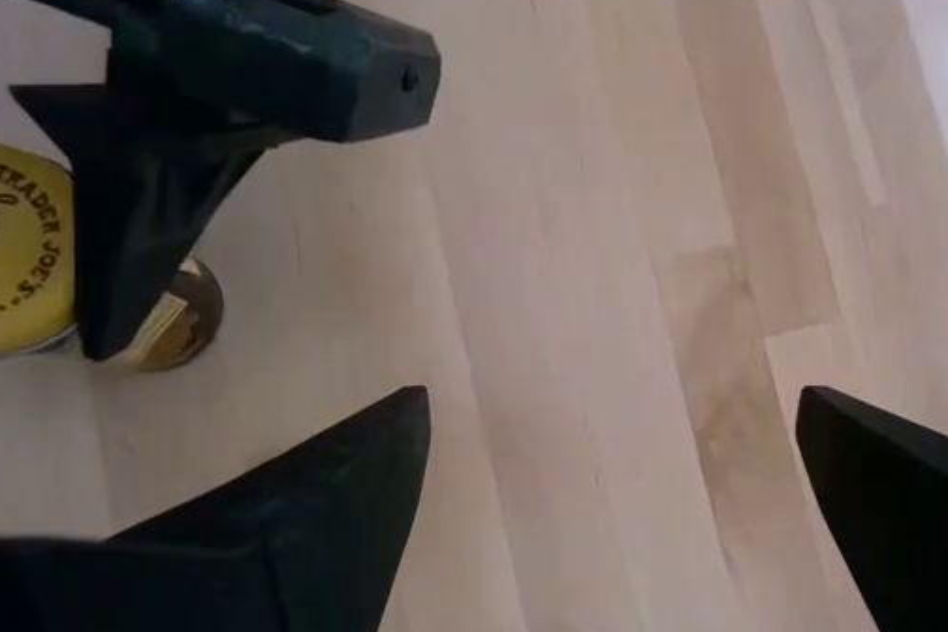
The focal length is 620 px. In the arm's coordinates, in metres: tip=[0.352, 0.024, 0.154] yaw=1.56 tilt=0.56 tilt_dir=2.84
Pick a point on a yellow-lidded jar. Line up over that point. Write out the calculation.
Yellow-lidded jar: at (15, 185)
Spot straight below the gripper: (518, 424)
Offset right in the picture ≈ -0.129 m
Offset up in the picture ≈ 0.054 m
Picture right, in the arm's axes = (cos(yaw), sin(yaw)) = (cos(1.56), sin(1.56)) = (0.011, 1.000)
Picture up, in the arm's axes = (-sin(yaw), cos(yaw)) = (-1.000, 0.011)
Move = offset right × picture right + offset up × picture up = -0.129 × (0.011, 1.000) + 0.054 × (-1.000, 0.011) = (-0.055, -0.128) m
Target = tip + move = (0.352, 0.024) + (-0.055, -0.128) = (0.297, -0.104) m
Length of the move = √((-0.055)² + (-0.128)²) = 0.139 m
Lined up before the move (within 0.02 m)? 0.139 ≥ 0.02, so no
